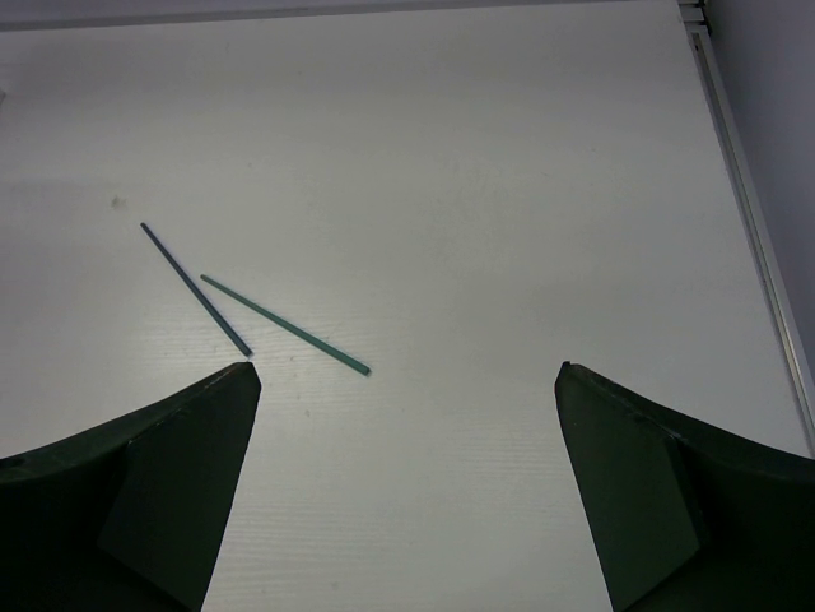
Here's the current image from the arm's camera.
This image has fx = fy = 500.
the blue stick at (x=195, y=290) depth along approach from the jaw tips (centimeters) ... 23
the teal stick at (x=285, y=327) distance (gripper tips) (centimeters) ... 32
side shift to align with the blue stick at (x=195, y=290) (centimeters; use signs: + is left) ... 20
